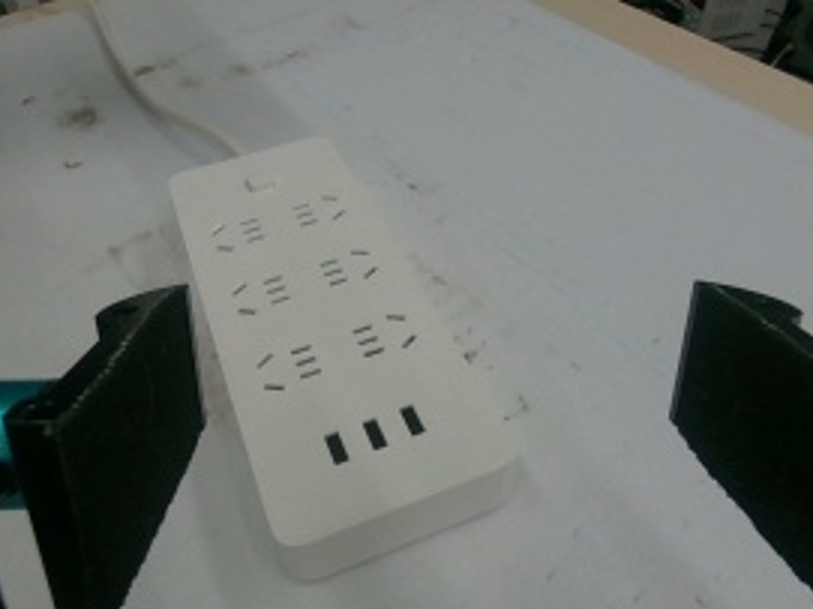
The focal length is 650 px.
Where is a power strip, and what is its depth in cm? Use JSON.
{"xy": [379, 445], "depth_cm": 22.1}
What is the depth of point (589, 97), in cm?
41.0
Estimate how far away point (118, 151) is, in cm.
39.8
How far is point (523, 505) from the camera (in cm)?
23.6
